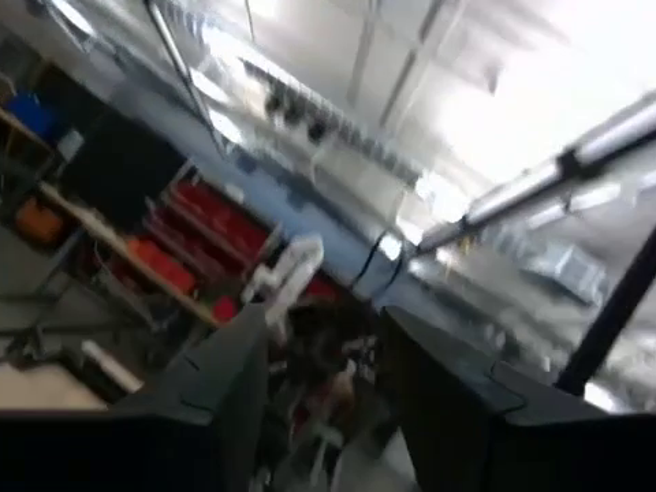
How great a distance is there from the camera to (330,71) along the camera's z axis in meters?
3.16

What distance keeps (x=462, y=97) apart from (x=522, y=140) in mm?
439

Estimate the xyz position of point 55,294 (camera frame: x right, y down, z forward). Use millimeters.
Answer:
(-2032, 362, 3117)

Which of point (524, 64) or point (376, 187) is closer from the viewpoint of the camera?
point (524, 64)

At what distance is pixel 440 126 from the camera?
306.0cm

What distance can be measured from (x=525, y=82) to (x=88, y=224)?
2673 millimetres

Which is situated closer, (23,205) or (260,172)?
(23,205)

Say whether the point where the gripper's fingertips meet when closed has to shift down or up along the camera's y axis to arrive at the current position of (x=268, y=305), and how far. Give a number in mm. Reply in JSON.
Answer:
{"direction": "down", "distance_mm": 336}

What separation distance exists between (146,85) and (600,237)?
161.15 inches

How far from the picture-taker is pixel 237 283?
3077 mm

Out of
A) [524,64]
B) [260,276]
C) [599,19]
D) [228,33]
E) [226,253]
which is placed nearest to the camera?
[599,19]

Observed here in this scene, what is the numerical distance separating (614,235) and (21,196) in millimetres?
4269

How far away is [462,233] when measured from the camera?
2948 mm

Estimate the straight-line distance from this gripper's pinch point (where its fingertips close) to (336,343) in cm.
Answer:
50.3

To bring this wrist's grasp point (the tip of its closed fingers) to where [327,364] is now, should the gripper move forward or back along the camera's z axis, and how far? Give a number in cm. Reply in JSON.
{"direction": "forward", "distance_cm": 46.8}

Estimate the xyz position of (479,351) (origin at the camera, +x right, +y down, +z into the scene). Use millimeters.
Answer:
(27, 19, 81)

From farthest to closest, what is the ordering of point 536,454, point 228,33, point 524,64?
point 228,33 → point 524,64 → point 536,454

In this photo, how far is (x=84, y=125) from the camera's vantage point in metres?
3.33

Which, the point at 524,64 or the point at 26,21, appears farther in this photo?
the point at 26,21

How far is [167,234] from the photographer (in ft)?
11.55

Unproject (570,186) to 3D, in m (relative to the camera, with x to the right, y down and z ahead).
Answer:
(0.954, -0.235, 1.831)

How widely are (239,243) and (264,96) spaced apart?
1.34 metres

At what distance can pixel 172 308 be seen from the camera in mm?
3253

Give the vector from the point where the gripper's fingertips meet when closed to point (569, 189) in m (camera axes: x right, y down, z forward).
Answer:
(0.966, -0.248, 1.756)

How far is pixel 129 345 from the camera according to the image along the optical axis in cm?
324.6

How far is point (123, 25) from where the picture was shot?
12.837 ft

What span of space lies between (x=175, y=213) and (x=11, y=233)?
54.24 inches
